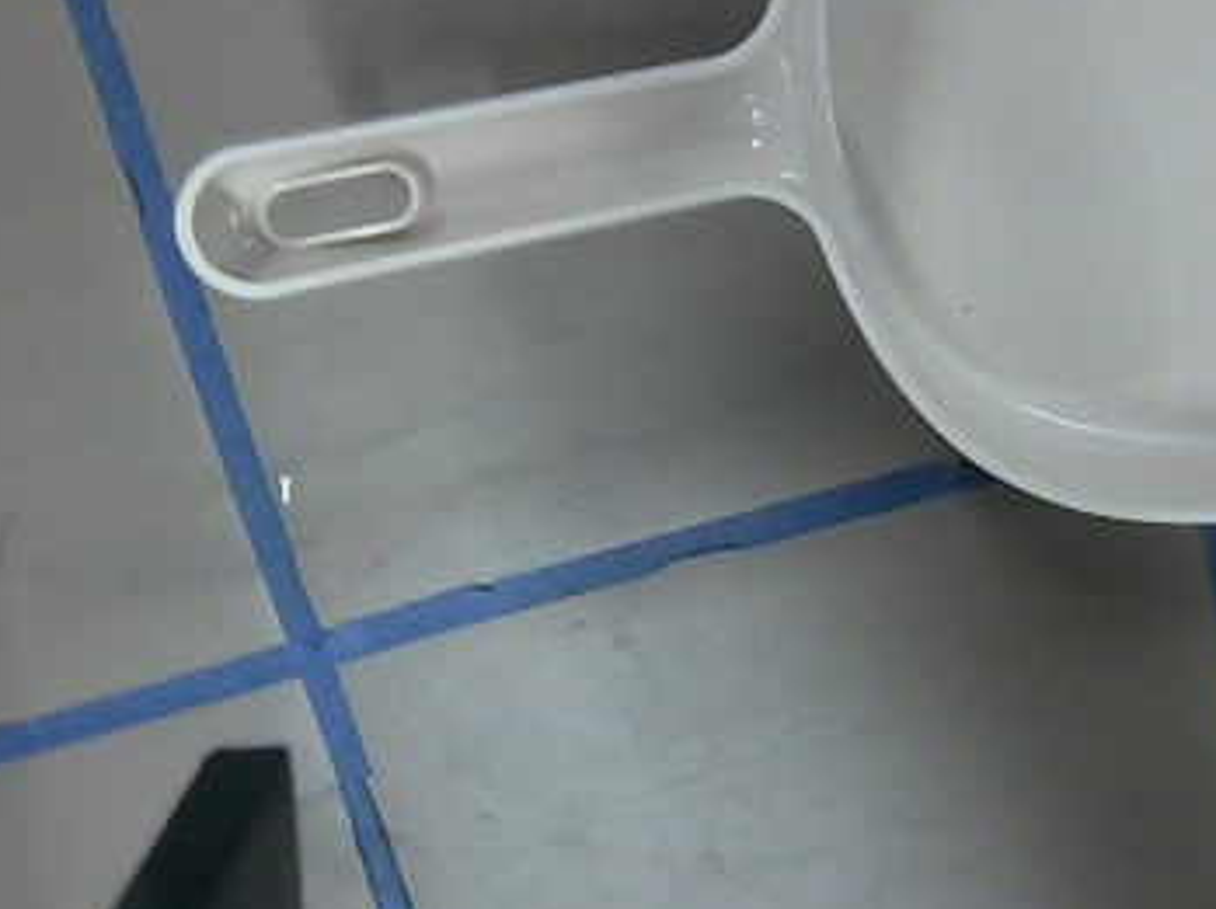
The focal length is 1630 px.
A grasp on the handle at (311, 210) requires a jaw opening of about 2.9 centimeters.
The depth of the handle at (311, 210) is 34.2 centimeters.
